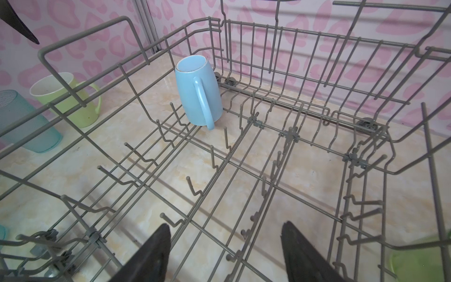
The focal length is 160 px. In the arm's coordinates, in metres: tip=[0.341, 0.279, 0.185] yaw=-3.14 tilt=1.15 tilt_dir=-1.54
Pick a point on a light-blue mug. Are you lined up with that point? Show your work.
Light-blue mug: pixel (198, 87)
Spot straight below the gripper: (231, 258)
Gap right in the image ~ -0.045 m
Gap up in the image ~ 0.211 m
Image right, in the arm's axes = (cos(yaw), sin(yaw)) = (cos(-3.14), sin(-3.14)) = (-1.000, -0.002)
Image up, in the arm's axes = (-sin(yaw), cos(yaw)) = (0.002, -1.000)
Move = gap right * image right + gap up * image up = -0.045 * (-1.000, -0.002) + 0.211 * (0.002, -1.000) = (0.045, -0.211) m
Target = tip + move = (0.341, 0.279) + (0.045, -0.211) = (0.386, 0.068) m
Length of the move = sqrt(0.045**2 + (-0.211)**2) = 0.216 m
Lined up (within 0.02 m)? 0.216 >= 0.02, so no
